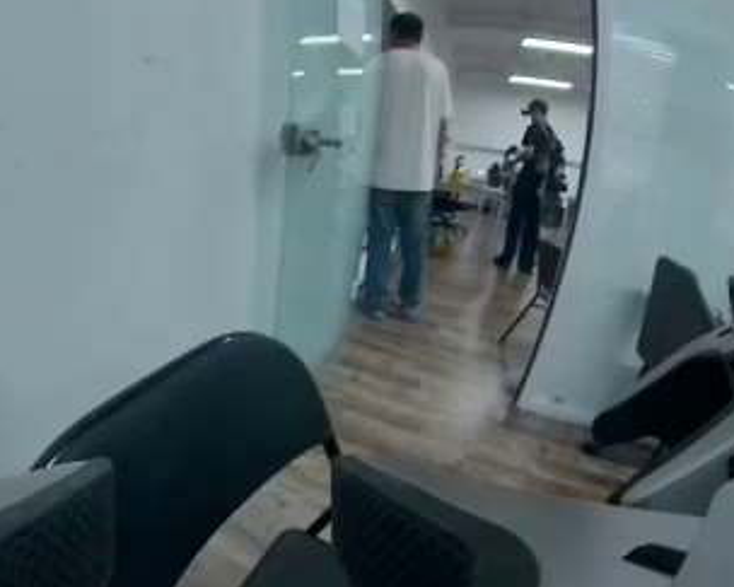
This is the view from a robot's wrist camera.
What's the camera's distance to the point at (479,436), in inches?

61.4 inches

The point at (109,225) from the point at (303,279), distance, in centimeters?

76.2 centimeters

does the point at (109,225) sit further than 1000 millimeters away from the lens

no

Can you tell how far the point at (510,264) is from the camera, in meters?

4.343 meters

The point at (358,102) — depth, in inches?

52.2 inches

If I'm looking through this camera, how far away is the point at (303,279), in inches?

48.2 inches

